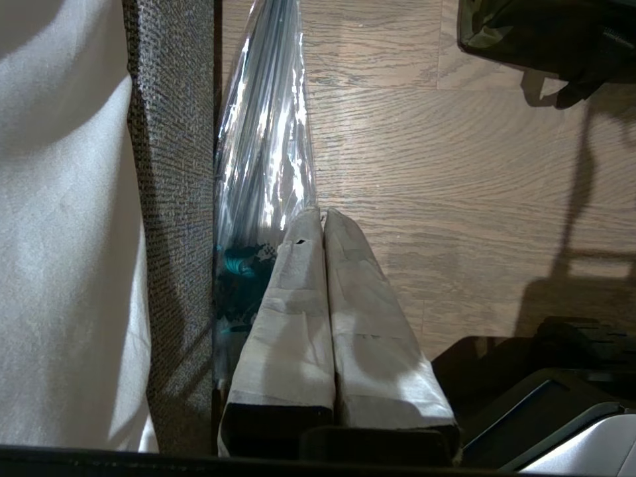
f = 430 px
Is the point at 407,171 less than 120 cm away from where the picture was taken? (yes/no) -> yes
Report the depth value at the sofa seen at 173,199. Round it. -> 28 cm
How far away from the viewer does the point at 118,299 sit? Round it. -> 18 cm
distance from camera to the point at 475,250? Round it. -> 57 cm
